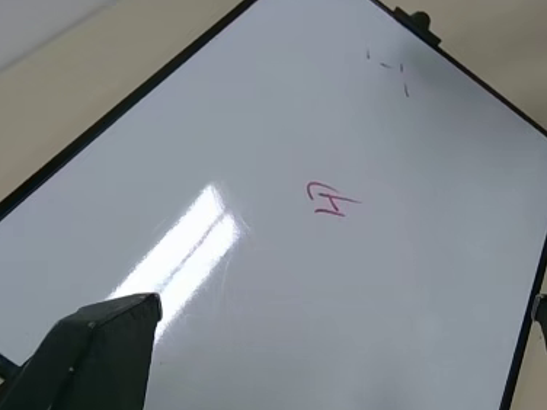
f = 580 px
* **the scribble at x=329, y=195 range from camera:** 245 mm
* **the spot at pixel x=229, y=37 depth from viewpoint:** 275 mm
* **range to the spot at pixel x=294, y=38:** 292 mm
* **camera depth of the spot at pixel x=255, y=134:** 249 mm
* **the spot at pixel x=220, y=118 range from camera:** 247 mm
